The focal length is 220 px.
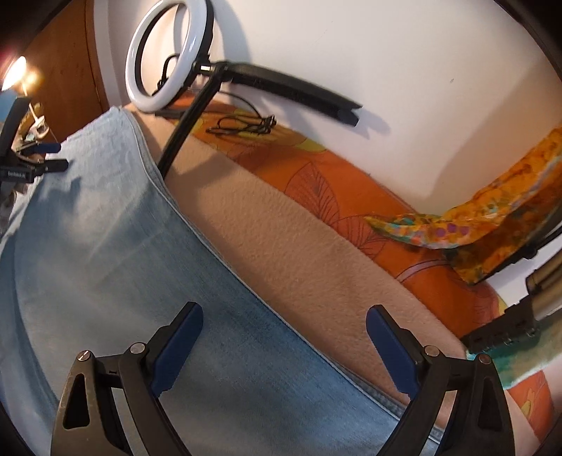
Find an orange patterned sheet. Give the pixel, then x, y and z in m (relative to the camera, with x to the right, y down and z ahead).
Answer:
(351, 175), at (0.064, -0.063, 0.188)

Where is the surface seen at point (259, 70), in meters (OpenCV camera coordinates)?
(-0.025, -0.182, 0.175)

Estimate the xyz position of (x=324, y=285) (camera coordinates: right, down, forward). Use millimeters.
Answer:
(25, 25, 129)

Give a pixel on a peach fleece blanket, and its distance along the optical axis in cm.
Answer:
(302, 246), 14.2 cm

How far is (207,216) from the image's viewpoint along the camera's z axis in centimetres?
15.1

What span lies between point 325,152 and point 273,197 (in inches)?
3.42

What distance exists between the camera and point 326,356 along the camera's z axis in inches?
4.02

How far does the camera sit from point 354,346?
0.11 m

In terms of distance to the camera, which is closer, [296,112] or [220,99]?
[296,112]

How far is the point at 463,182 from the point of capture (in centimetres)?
12.6

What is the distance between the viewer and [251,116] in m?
0.23

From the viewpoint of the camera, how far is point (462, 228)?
0.12 metres

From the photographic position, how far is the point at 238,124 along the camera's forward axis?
0.739 ft

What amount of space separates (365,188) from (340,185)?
0.076 ft

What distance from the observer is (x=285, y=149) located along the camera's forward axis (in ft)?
0.66

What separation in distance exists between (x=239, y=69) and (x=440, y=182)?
0.758 feet

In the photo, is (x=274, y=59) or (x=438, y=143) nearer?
(x=438, y=143)

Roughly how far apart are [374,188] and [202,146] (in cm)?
17.6

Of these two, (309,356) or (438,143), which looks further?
(438,143)
